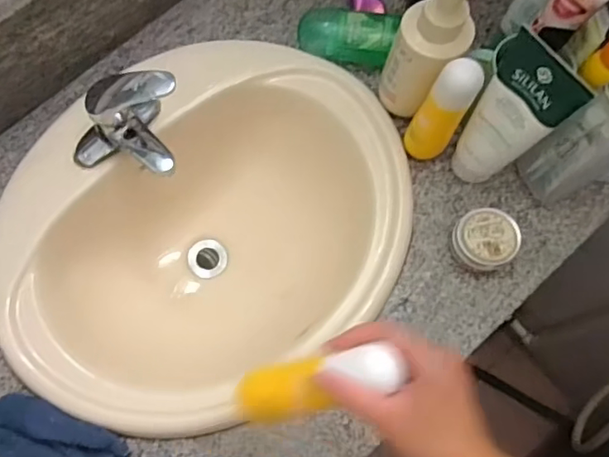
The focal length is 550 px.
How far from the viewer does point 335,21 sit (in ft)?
2.397

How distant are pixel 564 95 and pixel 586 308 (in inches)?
28.81

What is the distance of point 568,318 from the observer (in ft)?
3.914

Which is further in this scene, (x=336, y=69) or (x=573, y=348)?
(x=573, y=348)

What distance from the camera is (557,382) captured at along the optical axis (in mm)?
1327

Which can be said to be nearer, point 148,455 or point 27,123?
point 148,455

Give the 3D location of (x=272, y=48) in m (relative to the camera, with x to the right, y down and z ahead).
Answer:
(-0.047, -0.237, 0.748)

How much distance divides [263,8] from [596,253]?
74.8 centimetres

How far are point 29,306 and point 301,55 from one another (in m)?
0.467

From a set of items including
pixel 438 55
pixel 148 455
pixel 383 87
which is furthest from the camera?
pixel 383 87

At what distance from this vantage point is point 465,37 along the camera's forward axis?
62.0 centimetres

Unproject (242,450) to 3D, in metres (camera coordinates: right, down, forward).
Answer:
(-0.068, 0.239, 0.569)

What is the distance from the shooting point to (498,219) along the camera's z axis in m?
0.654

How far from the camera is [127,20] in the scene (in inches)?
27.96

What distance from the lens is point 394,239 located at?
664 mm

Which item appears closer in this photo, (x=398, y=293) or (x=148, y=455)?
(x=148, y=455)

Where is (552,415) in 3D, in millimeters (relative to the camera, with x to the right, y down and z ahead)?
(554, 430, 1323)

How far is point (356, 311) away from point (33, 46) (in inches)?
18.97

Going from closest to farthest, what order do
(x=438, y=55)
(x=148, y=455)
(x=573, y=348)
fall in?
(x=148, y=455) < (x=438, y=55) < (x=573, y=348)

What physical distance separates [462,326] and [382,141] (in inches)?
9.40

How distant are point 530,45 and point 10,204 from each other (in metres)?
0.582

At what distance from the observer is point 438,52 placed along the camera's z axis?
62.1 cm

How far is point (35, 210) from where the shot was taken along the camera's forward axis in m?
0.616
